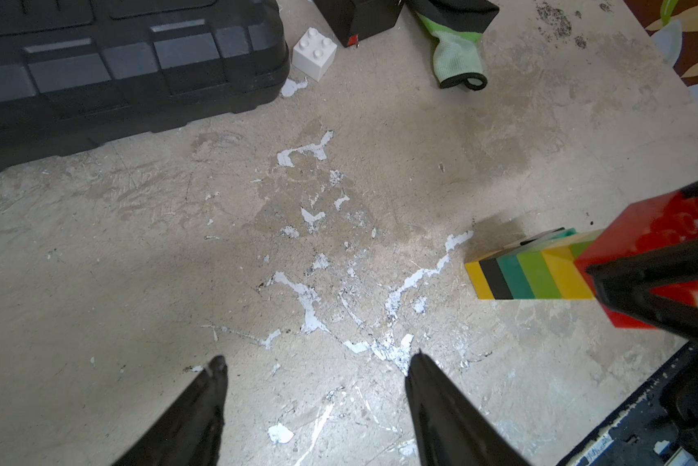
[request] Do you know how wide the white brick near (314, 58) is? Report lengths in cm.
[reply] About 3.6 cm, judging by the image.
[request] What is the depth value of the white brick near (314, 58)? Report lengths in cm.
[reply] The camera is 26.2 cm from the white brick near (314, 58).
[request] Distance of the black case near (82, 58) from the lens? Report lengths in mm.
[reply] 160 mm.
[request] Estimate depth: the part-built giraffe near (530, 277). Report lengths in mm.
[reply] The part-built giraffe near (530, 277) sits about 194 mm away.
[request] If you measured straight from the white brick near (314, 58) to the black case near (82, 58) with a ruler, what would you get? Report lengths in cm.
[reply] Around 17.4 cm.
